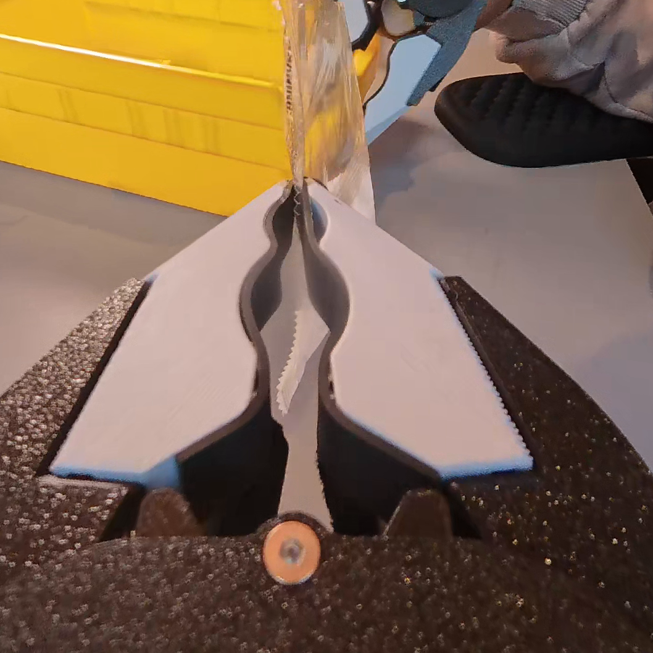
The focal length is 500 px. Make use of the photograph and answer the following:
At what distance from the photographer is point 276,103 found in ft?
0.743

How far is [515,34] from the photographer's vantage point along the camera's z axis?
1.144ft

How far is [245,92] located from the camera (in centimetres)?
22.6

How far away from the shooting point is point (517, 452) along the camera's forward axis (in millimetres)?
72

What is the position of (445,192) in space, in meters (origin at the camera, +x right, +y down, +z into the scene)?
(0.084, -0.100, 0.345)

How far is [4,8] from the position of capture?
33.5cm

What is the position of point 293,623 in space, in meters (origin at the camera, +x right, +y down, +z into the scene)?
(-0.003, 0.027, 0.053)

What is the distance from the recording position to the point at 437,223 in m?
0.323

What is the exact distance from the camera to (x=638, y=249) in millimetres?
320

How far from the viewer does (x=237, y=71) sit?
0.423 m

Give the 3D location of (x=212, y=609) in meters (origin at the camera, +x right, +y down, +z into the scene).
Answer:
(-0.011, 0.026, 0.053)

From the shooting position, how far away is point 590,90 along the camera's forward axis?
1.252ft
